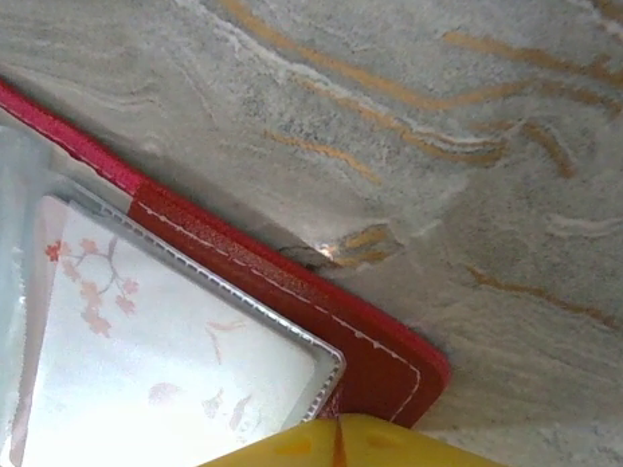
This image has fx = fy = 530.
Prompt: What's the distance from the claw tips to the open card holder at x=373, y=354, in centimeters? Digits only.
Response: 2.0

